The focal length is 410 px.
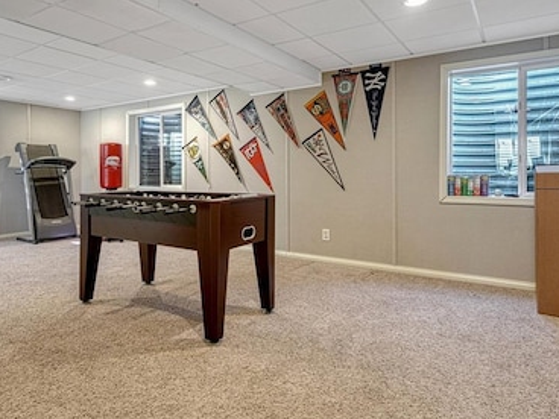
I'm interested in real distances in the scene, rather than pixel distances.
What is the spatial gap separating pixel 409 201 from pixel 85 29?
341 centimetres

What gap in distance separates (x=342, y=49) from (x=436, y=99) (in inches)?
42.4

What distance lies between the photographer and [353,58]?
4.22 meters

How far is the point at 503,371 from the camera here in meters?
2.37

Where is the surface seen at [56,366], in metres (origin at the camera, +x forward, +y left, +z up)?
(2.16, 1.20, -0.84)

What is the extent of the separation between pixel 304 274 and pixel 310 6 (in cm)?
257

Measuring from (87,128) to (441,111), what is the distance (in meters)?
5.95

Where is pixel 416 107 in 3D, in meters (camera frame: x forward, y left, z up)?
(4.26, -1.38, 1.06)

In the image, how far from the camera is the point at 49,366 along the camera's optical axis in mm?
2161

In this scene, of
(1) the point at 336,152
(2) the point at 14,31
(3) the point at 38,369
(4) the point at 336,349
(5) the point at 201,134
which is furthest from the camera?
(5) the point at 201,134

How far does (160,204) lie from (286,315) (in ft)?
4.03

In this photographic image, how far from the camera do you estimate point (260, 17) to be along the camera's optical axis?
10.0 ft

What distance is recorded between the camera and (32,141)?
6.48 metres

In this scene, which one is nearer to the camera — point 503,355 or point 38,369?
point 38,369

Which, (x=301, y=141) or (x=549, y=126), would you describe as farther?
(x=301, y=141)

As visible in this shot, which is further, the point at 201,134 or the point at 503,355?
the point at 201,134

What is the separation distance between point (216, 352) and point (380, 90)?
323 cm

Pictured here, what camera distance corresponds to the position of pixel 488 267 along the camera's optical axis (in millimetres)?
4101

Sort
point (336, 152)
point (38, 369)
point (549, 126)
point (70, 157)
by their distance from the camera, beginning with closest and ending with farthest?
point (38, 369), point (549, 126), point (336, 152), point (70, 157)

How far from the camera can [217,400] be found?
6.39 ft

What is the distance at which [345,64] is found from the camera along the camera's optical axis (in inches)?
175

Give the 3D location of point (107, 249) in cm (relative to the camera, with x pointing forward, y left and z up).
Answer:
(537, 234, -53)

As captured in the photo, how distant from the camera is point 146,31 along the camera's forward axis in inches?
114
